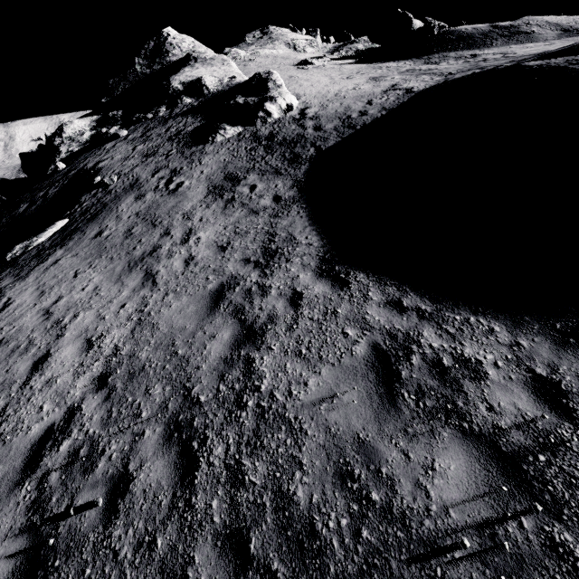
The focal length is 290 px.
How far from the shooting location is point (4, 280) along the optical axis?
1043 cm

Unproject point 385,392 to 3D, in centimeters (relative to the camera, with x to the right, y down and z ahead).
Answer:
(136, 145, 407)

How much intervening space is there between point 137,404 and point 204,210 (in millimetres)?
7960

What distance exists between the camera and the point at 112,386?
5531mm

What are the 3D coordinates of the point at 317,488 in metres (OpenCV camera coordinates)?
(0.34, 2.36, 3.45)

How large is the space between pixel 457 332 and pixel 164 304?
6242 millimetres

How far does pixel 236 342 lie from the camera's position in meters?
5.48

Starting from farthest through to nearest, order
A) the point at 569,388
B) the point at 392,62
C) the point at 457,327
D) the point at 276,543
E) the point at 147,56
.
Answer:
the point at 147,56 > the point at 392,62 > the point at 457,327 > the point at 569,388 > the point at 276,543

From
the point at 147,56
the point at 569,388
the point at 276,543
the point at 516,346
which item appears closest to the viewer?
the point at 276,543

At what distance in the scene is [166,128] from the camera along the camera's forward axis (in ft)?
75.7

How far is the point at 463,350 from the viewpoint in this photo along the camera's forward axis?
430 cm

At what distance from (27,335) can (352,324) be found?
809 centimetres

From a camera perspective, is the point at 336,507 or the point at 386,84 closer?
the point at 336,507

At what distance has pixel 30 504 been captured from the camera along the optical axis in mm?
4203

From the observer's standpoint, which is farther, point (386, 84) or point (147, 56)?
point (147, 56)

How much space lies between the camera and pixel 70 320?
745cm

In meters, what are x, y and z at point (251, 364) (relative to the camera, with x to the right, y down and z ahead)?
(-0.65, 1.29, 4.99)

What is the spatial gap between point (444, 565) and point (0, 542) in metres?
5.55

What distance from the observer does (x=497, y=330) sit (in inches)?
174

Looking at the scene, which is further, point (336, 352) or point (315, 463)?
point (336, 352)

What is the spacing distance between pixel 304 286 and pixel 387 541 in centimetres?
433

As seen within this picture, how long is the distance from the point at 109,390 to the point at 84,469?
4.52ft

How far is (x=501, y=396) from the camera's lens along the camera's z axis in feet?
12.1
